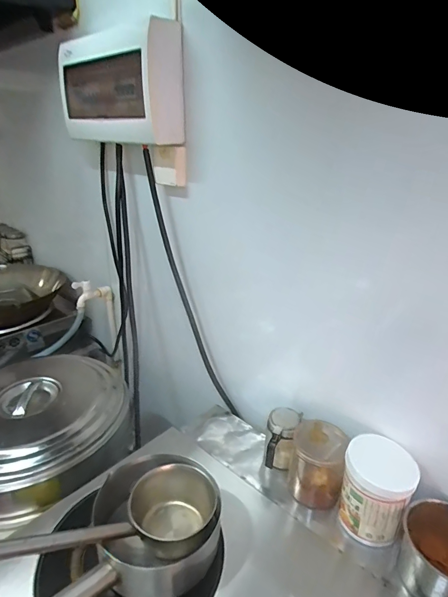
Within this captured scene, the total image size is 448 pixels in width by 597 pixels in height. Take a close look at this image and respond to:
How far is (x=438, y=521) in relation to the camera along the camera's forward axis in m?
0.627

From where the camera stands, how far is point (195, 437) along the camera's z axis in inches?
35.35

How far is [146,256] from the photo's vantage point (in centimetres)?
104.5

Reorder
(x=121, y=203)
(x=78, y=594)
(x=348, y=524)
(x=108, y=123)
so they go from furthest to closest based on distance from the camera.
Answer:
(x=121, y=203) → (x=108, y=123) → (x=348, y=524) → (x=78, y=594)

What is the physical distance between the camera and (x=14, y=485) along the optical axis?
728 mm

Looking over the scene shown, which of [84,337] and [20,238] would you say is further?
[20,238]

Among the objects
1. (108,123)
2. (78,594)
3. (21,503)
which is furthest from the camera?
(108,123)

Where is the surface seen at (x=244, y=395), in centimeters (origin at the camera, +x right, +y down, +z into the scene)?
(5.7, 26.9, 104.2)

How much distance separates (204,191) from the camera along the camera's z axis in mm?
856

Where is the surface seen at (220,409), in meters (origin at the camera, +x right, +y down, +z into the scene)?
(-0.008, 0.286, 0.960)

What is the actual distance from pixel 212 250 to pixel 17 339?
2.333 ft

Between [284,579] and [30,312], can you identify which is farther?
[30,312]

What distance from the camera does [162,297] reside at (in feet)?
3.740

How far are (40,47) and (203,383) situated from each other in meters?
1.223

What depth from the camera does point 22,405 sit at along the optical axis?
0.838 meters

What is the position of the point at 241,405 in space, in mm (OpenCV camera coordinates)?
(49, 296, 1038)

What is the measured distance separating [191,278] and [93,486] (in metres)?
0.504

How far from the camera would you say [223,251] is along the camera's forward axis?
95.7cm

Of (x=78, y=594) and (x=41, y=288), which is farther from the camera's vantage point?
(x=41, y=288)

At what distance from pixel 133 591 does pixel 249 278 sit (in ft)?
2.290

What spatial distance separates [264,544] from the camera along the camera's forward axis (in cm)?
80.5

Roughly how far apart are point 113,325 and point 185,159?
2.226ft

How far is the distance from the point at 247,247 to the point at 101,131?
43.7cm
